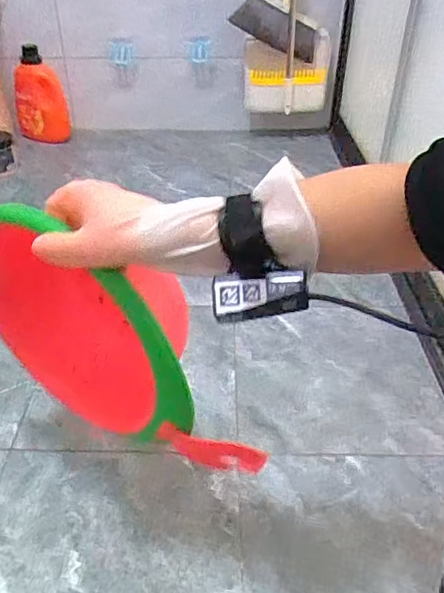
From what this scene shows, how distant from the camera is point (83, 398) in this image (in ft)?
1.961

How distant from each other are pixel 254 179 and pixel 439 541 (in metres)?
0.935

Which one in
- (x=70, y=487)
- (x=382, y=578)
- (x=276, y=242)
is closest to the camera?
(x=276, y=242)

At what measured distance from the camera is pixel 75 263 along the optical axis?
0.417 m

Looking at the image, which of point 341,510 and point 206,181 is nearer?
point 341,510

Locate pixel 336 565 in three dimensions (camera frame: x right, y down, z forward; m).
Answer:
(0.126, 0.294, 0.592)

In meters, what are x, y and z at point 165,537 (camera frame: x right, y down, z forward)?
(-0.066, 0.276, 0.611)

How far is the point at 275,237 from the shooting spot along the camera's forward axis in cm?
37.5

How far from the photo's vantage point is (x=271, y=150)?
1.461m

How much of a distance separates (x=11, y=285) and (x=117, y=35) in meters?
1.038

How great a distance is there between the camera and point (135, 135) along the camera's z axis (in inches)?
59.51

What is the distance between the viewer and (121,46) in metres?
1.378

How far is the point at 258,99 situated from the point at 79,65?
20.50 inches

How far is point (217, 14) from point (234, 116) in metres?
0.388

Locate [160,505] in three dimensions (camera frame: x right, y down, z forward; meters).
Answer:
(-0.075, 0.252, 0.640)

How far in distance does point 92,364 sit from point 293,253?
31.3 centimetres

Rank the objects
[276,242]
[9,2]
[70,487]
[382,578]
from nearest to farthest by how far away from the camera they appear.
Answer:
[276,242]
[382,578]
[70,487]
[9,2]

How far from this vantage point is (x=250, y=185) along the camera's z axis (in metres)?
1.313

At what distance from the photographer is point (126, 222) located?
1.288ft

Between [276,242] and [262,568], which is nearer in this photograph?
[276,242]

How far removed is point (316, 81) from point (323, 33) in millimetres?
127

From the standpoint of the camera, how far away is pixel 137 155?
1.421m

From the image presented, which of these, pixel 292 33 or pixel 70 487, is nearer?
pixel 70 487
